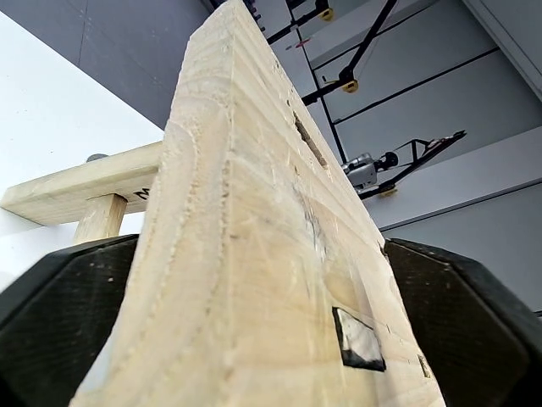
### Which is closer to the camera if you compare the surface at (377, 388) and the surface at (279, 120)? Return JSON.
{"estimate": "surface at (377, 388)"}

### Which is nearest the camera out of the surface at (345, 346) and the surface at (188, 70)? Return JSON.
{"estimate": "surface at (345, 346)"}

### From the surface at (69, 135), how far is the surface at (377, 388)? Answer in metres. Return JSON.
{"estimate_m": 0.346}

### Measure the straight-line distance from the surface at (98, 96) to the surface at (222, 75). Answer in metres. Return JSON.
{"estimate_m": 0.331}

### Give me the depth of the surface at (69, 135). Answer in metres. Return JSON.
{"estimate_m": 0.274}

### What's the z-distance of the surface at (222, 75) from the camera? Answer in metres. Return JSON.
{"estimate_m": 0.086}

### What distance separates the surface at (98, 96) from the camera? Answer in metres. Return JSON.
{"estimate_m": 0.325}

